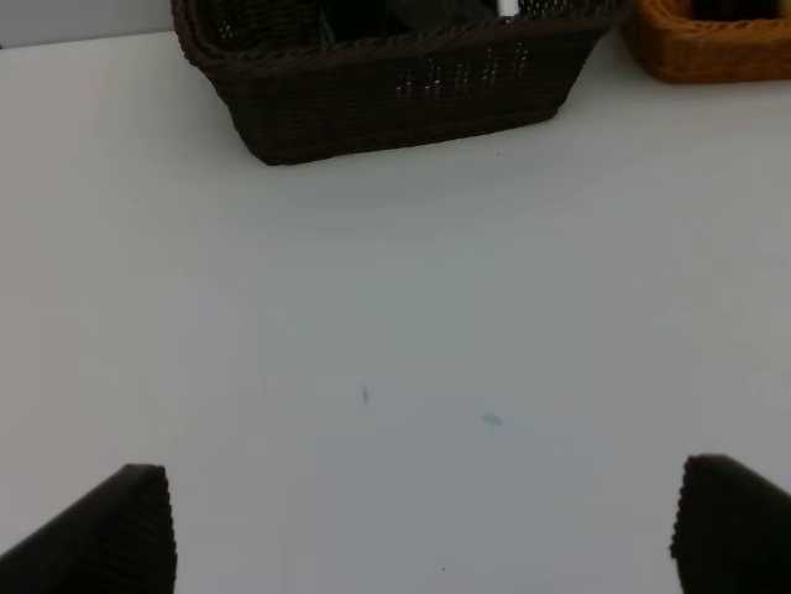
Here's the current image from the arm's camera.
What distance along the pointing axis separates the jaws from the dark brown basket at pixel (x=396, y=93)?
42.0 centimeters from the fingertips.
